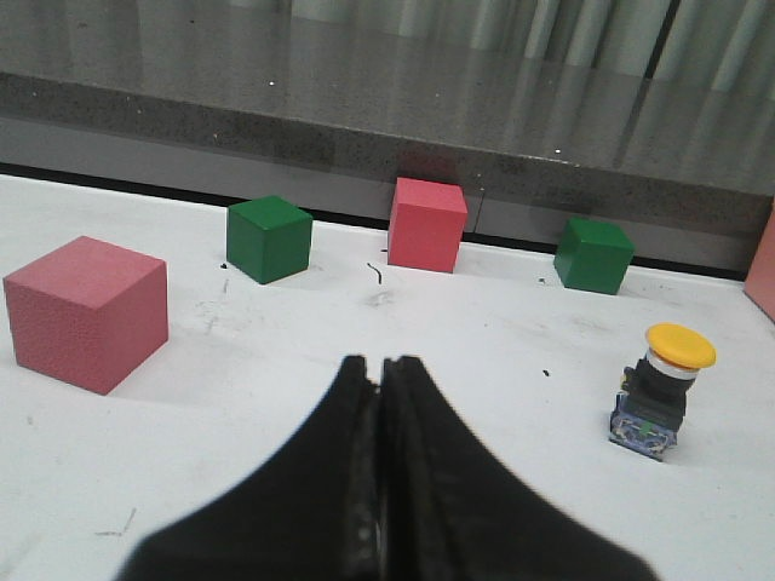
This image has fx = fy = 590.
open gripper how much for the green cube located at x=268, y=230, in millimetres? 65 mm.
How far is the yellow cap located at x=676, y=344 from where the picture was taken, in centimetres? 33.8 cm.
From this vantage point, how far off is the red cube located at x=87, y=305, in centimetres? 30.9 cm.
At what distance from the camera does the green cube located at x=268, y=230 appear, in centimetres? 44.1 cm.
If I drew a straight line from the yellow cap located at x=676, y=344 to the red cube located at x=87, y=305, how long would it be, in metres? 0.320 m.
